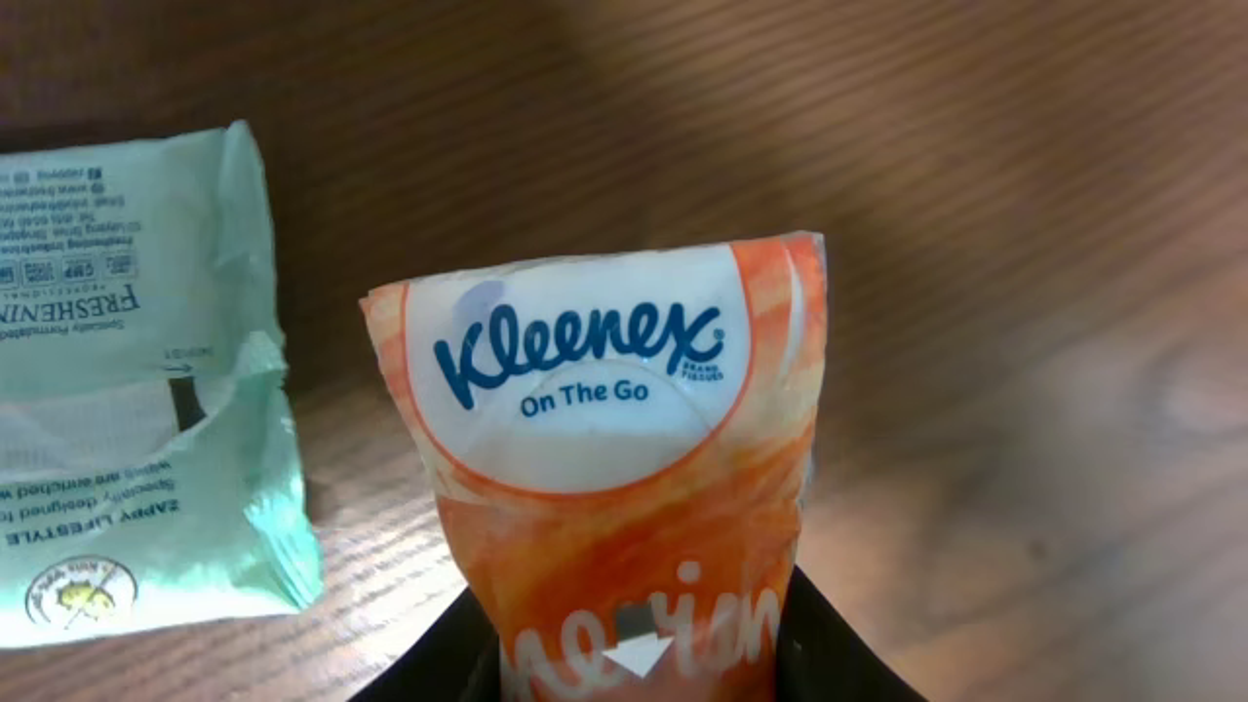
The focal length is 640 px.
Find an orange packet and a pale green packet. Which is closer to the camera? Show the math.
Orange packet: pixel (605, 379), depth: about 6.4 cm
Pale green packet: pixel (158, 537), depth: about 9.4 cm
Depths: 6.4 < 9.4
Answer: orange packet
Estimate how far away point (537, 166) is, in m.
0.13
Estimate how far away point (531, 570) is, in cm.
6.6
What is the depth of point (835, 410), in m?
0.15
